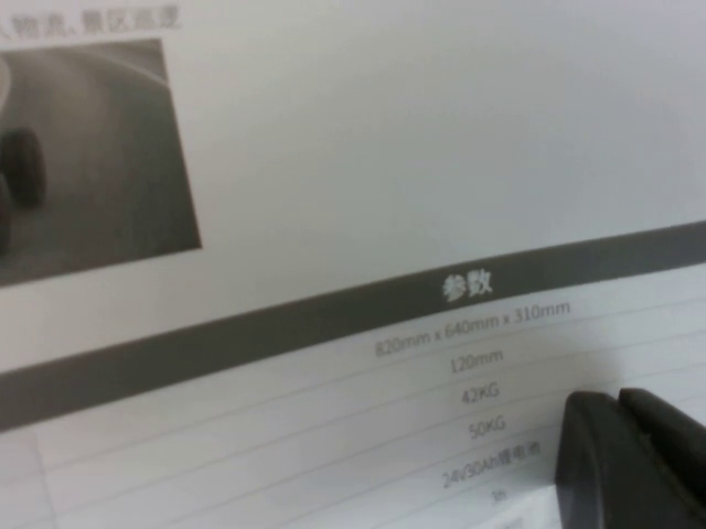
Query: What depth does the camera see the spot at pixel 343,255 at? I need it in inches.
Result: 4.3 inches
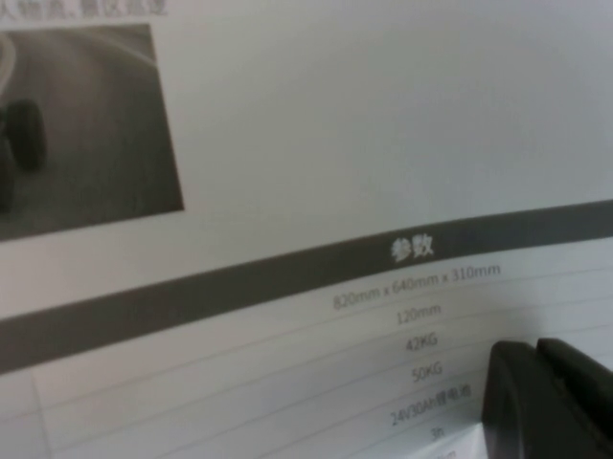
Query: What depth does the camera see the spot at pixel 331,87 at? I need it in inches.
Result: 4.1 inches
